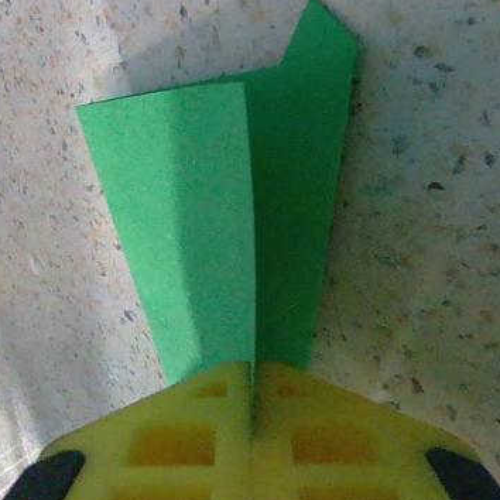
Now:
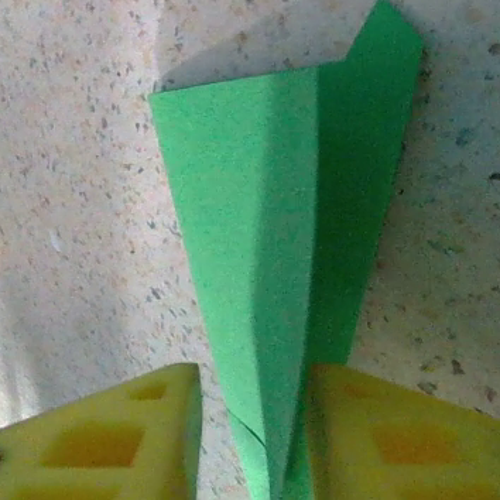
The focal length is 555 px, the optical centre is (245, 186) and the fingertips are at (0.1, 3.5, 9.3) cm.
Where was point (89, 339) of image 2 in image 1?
[74, 363]
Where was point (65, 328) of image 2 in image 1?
[51, 352]
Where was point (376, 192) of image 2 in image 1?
[318, 204]
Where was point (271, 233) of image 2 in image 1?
[211, 249]
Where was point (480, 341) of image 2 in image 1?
[437, 358]
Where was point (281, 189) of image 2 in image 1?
[217, 204]
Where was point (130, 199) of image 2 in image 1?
[96, 221]
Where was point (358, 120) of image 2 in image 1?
[293, 130]
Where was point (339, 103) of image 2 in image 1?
[272, 113]
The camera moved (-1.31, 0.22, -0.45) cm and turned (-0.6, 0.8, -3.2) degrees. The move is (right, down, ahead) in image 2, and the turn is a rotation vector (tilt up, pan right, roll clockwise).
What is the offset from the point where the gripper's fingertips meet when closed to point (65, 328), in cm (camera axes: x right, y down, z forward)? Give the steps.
Match in image 1: (51, 352)
Lens distortion: small
With the camera's turn undone = (51, 352) rotated by (0.6, -0.8, 3.2) degrees = (34, 335)
Parallax in x = 34 − 65 = -31 px
Pixels from centre = 34 − 245 = -211 px
Depth = (focal length × move right − pixels from centre × move ahead) ÷ parallax = (555 × (-1.31) − (-211) × (-0.45)) ÷ (-31) = (-727.05 − 94.95) ÷ (-31) = -822 ÷ (-31) = 26.5 cm
Right of the camera = (x − centre x) × depth ÷ focal length = (65 − 245) × 26.5 ÷ 555 = -8.6 cm
Down from the camera = (y − centre y) × depth ÷ focal length = (328 − 186) × 26.5 ÷ 555 = 6.8 cm
From the fingertips = (right, down, depth) − fingertips = (-8.6, 6.8, 26.5) − (0.1, 3.5, 9.3) = (-8.7, 3.3, 17.2) cm
Between the fingers? no
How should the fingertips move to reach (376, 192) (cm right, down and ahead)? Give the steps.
Match in image 1: (318, 204)
Lens distortion: small
With the camera's turn undone = (318, 204) rotated by (0.6, -0.8, 3.2) degrees = (309, 202)
Parallax in x = 309 − 376 = -67 px
Pixels from centre = 309 − 245 = 64 px
Depth = (focal length × move right − pixels from centre × move ahead) ÷ parallax = (555 × (-1.31) − 64 × (-0.45)) ÷ (-67) = (-727.05 − (-28.8)) ÷ (-67) = -698.25 ÷ (-67) = 10.4 cm
Right of the camera = (x − centre x) × depth ÷ focal length = (376 − 245) × 10.4 ÷ 555 = 2.5 cm
Down from the camera = (y − centre y) × depth ÷ focal length = (192 − 186) × 10.4 ÷ 555 = 0.1 cm
From the fingertips = (right, down, depth) − fingertips = (2.5, 0.1, 10.4) − (0.1, 3.5, 9.3) = (2.4, -3.4, 1.1) cm
Between the fingers? no
